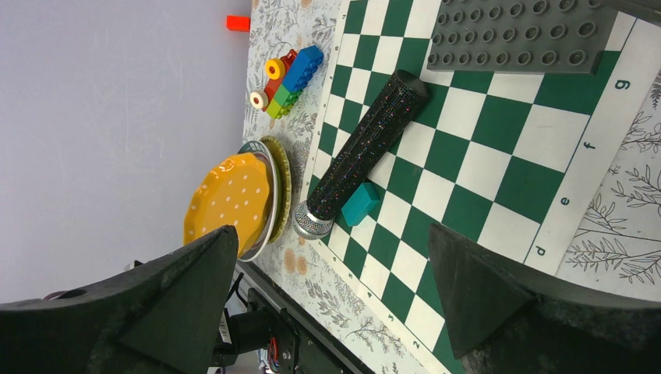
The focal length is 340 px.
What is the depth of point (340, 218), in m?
0.416
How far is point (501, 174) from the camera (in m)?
0.248
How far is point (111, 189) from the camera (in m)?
0.685
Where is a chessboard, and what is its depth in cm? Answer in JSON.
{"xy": [494, 165], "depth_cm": 25.3}
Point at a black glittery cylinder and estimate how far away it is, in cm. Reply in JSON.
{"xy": [402, 97], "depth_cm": 28.8}
